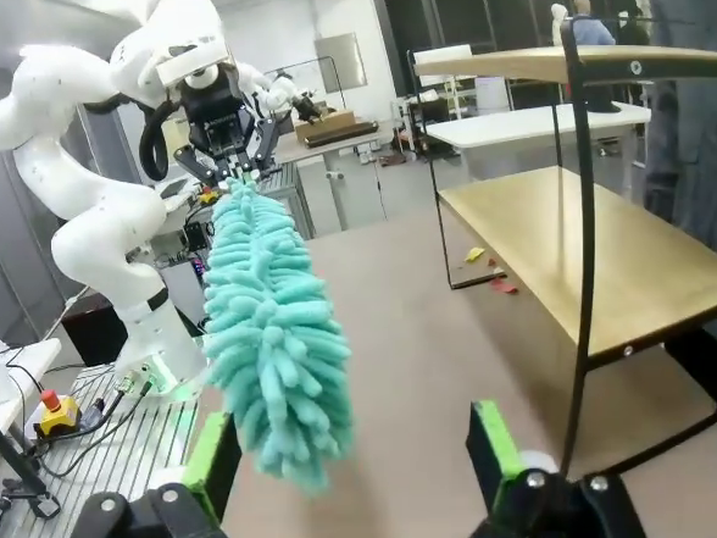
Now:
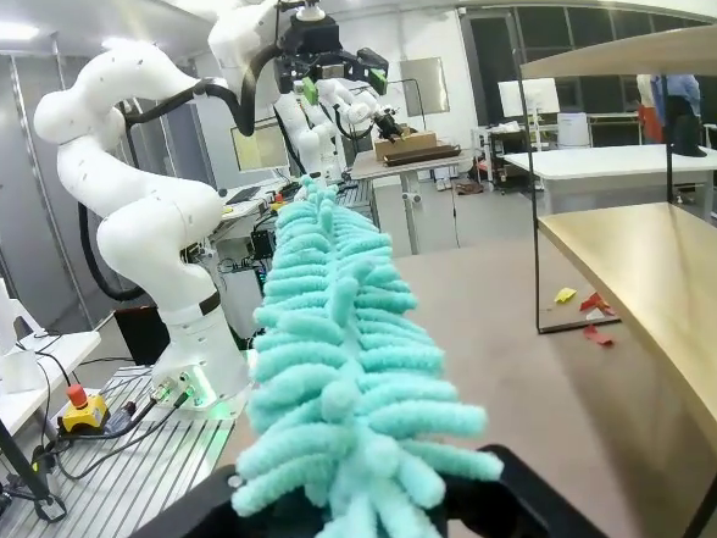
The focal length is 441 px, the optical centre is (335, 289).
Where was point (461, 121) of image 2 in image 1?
[380, 93]
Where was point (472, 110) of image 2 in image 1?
[390, 82]
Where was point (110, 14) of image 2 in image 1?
[24, 22]
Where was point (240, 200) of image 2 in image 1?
[170, 194]
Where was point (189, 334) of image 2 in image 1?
[145, 327]
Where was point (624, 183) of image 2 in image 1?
[537, 144]
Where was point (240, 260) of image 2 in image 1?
[176, 254]
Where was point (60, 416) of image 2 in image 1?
[35, 422]
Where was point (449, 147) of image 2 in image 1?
[367, 123]
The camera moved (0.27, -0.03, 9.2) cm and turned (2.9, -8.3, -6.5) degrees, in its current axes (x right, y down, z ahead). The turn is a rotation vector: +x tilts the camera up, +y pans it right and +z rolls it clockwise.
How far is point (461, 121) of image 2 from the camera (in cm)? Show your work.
In image 1: (380, 93)
Lens distortion: too large to triangulate
Depth ≈ 563.7 cm
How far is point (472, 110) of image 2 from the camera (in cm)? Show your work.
In image 1: (390, 82)
Lens distortion: too large to triangulate
Depth ≈ 560.1 cm
